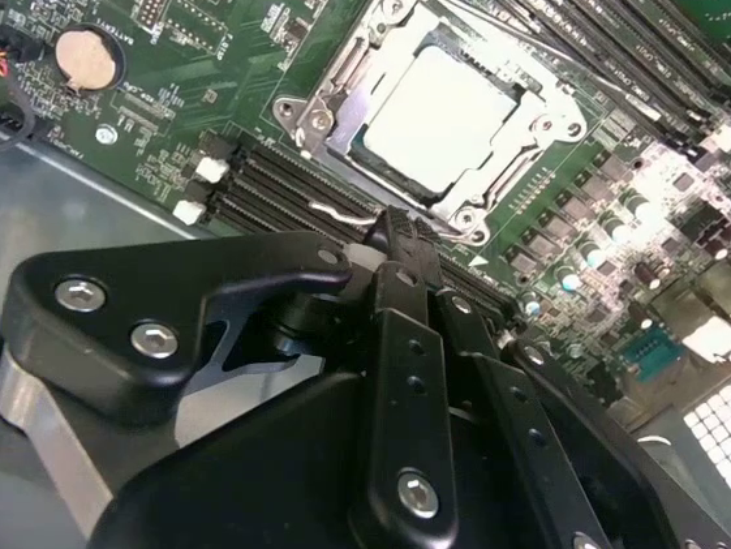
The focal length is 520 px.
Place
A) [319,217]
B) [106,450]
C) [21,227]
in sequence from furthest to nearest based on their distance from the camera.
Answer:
[319,217] > [21,227] > [106,450]

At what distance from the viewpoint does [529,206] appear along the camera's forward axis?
0.213m

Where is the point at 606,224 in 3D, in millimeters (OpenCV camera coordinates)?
(101, -21, 215)

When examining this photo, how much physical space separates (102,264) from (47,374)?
1.8 cm

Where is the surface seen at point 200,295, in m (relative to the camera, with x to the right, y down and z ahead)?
(-0.026, 0.003, 0.082)

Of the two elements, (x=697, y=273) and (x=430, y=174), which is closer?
(x=430, y=174)

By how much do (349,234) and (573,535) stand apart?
160 millimetres

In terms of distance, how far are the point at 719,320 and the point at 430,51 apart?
159mm

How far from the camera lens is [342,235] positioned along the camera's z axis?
0.217 metres

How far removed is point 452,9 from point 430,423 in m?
0.147

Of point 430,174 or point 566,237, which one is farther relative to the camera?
point 566,237

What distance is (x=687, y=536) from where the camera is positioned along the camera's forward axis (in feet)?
0.264

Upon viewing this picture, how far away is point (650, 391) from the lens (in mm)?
244

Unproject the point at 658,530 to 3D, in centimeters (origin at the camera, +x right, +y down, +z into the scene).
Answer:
(4.6, 4.0, 8.1)

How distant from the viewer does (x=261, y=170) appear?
7.93 inches

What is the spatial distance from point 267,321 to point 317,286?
1.3 centimetres

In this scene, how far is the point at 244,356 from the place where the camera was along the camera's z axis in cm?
10.4

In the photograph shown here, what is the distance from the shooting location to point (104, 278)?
7.5cm

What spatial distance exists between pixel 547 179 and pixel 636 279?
0.069 metres

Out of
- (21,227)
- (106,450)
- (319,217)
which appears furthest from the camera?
(319,217)

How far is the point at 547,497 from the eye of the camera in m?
0.070

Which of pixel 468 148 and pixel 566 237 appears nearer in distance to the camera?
pixel 468 148

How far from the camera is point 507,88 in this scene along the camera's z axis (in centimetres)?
18.4
